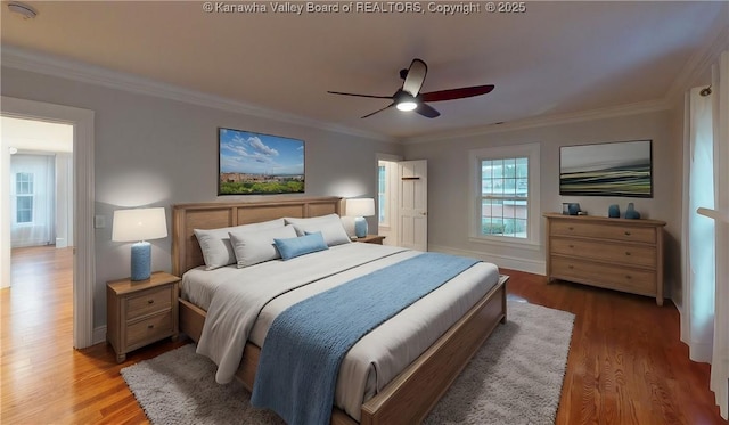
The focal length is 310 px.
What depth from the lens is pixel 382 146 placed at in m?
5.78

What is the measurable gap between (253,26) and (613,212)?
454cm

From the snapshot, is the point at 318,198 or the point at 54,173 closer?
the point at 318,198

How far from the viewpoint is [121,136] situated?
2.80 metres

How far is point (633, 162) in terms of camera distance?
3.97m

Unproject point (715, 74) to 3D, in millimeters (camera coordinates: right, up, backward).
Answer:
(2274, 892, -2012)

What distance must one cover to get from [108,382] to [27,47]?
8.09 feet

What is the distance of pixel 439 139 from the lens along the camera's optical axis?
5766 mm

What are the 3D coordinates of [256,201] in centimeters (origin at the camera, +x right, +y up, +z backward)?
(-133, 14, -384)

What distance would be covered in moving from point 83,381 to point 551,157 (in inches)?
224

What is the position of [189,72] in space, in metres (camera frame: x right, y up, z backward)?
(-1.53, 1.23, -2.72)

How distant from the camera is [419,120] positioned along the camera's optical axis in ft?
15.0

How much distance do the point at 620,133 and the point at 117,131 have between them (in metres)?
5.70

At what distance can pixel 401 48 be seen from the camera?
7.47ft

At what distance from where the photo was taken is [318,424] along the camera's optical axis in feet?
4.80

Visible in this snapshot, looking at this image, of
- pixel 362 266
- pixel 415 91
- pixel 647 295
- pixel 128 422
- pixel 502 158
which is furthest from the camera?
pixel 502 158

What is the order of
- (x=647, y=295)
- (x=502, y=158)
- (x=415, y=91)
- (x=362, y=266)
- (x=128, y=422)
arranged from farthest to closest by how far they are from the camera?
1. (x=502, y=158)
2. (x=647, y=295)
3. (x=362, y=266)
4. (x=415, y=91)
5. (x=128, y=422)

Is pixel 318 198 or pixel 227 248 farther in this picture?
pixel 318 198

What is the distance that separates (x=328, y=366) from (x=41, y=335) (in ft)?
10.1

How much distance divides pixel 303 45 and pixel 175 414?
254 cm

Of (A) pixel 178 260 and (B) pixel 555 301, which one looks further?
(B) pixel 555 301

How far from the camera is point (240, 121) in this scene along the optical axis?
12.2 ft

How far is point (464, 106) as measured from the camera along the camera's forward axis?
383 cm
